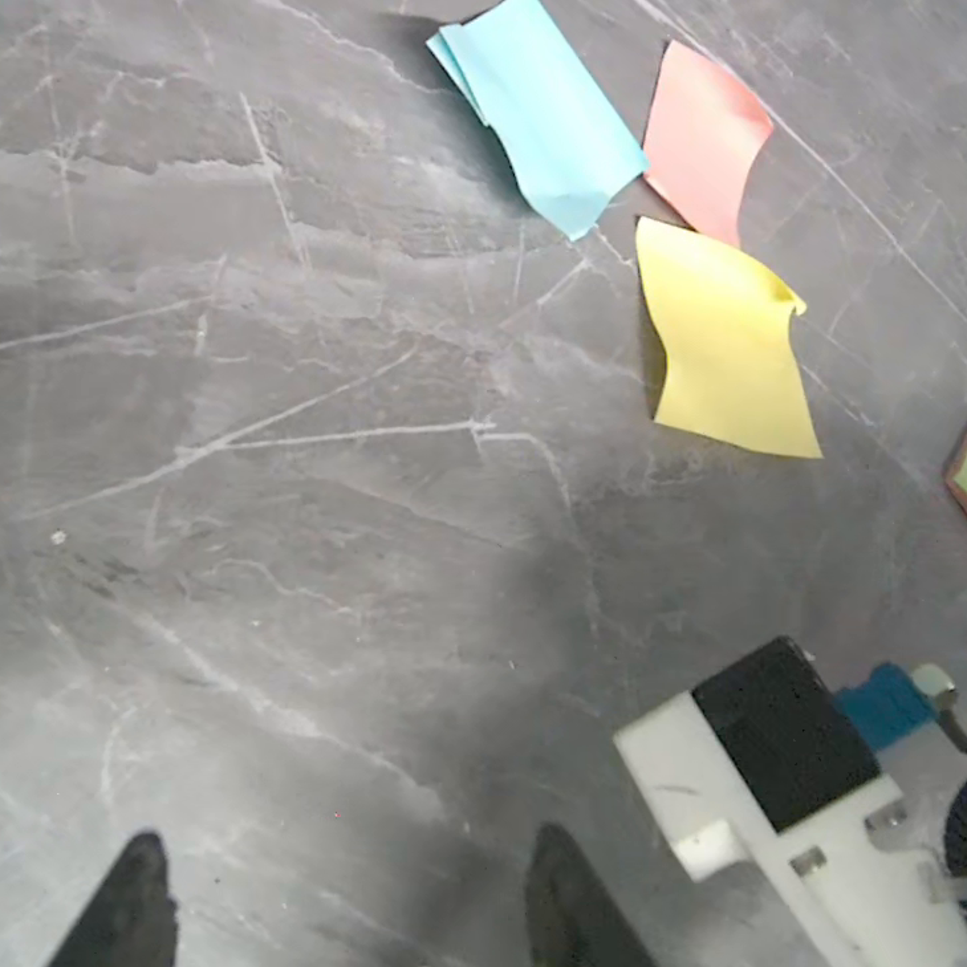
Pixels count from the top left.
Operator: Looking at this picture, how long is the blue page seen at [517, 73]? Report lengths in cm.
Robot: Approx. 7.7 centimeters.
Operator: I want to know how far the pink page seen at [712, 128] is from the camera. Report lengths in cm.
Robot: Approx. 35.3 centimeters.
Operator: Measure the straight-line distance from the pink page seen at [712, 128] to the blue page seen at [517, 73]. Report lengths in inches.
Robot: Approx. 3.8 inches.
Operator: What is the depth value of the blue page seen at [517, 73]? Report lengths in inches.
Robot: Approx. 12.2 inches.
